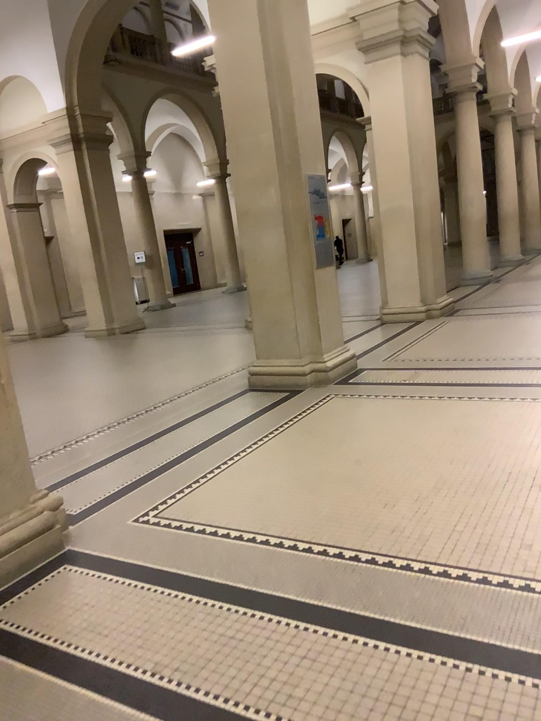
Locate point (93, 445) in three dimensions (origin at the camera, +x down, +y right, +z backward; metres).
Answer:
(0.74, -1.42, -4.81)

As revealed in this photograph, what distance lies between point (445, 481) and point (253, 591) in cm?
137

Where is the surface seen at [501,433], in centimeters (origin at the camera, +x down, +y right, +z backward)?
(54, 154, -396)

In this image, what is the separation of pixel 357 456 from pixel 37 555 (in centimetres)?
201

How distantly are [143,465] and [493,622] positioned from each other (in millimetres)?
2712

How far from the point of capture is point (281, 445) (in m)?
4.33

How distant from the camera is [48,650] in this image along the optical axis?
2.32m

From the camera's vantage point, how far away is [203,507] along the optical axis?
3436 mm

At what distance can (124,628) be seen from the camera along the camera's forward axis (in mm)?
2400

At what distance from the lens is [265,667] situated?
2.07m

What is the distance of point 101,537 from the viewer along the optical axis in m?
3.21

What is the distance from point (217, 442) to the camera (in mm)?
4559

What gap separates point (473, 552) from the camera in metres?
2.59

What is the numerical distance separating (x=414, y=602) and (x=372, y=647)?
301 mm

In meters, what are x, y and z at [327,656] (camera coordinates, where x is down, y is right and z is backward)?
(1.06, 0.20, -2.08)

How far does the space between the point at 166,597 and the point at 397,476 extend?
1567 millimetres

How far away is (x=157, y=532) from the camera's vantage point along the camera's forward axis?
319cm

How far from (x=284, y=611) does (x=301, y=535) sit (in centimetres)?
61
